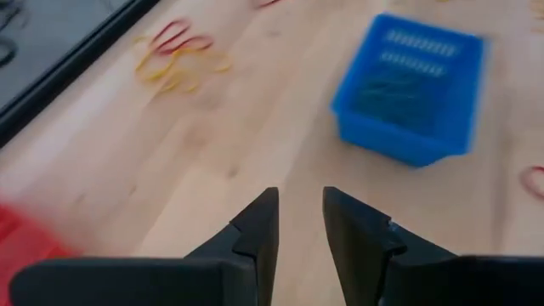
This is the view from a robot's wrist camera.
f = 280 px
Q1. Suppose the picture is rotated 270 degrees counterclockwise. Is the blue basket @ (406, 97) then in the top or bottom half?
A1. bottom

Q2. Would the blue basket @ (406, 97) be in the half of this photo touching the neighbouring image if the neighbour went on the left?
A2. no

